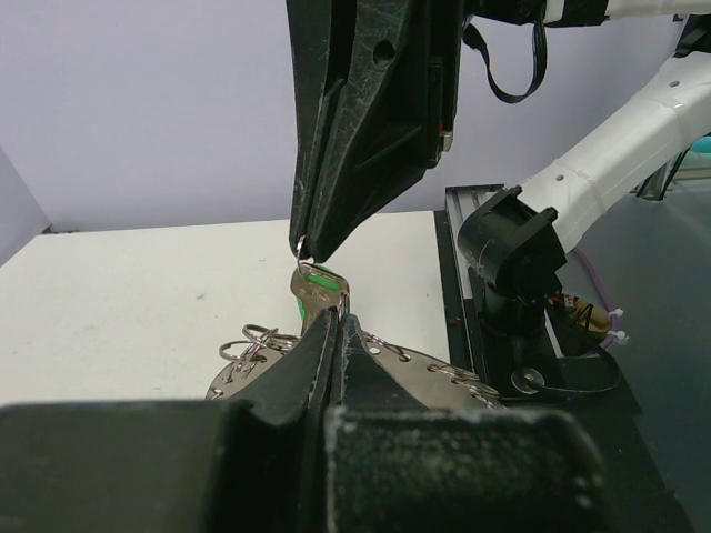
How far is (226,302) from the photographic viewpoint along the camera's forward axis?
0.567 metres

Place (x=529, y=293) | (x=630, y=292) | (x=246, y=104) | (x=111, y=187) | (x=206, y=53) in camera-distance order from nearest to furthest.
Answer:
(x=529, y=293) → (x=630, y=292) → (x=206, y=53) → (x=246, y=104) → (x=111, y=187)

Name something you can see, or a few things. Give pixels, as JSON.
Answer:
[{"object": "green key", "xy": [319, 291]}]

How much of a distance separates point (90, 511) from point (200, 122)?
0.722m

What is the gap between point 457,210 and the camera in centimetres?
67.7

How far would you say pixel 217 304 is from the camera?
22.31 inches

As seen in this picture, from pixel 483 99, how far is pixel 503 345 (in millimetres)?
368

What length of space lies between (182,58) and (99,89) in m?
0.147

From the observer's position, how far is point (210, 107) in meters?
0.656

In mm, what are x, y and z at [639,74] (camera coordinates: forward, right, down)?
(585, 388, -267)

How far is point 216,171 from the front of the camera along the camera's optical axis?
722 millimetres

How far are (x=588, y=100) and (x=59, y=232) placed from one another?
931 millimetres

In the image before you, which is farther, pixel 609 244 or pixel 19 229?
pixel 19 229

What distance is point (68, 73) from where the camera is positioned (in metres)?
0.638

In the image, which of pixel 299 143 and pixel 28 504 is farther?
pixel 299 143

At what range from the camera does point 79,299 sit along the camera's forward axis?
2.000 feet

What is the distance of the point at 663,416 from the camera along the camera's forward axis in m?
0.378

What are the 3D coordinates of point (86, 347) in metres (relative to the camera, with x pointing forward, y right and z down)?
(0.531, -0.328, 0.093)
